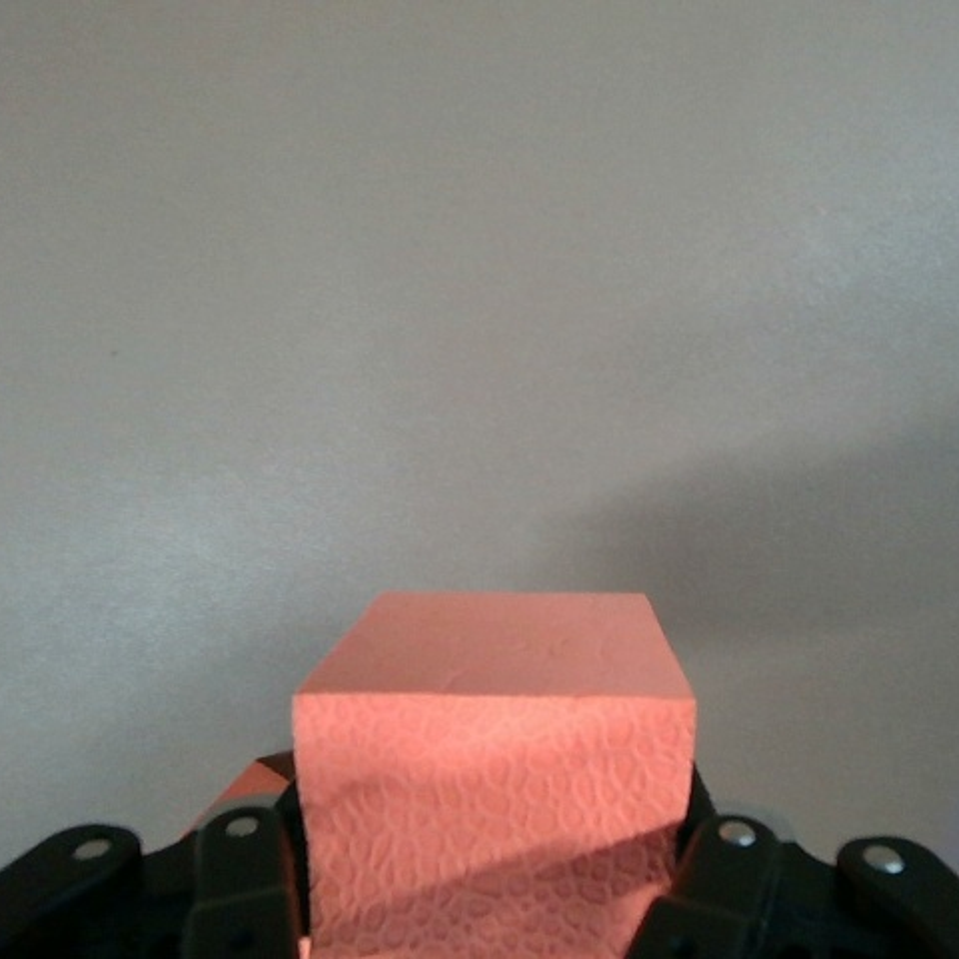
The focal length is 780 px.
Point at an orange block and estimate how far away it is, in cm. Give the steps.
Location: (498, 740)
Edge pixels: (298, 776), (690, 776)
Apparent span = 690 - 298 = 392 px
Real span ≈ 5.9 cm
Distance from the camera = focal length · real span / apparent span = 780 · 5.9 / 392 = 11.7 cm
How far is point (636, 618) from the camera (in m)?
0.154
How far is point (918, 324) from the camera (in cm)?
27.6
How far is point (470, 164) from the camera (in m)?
0.273
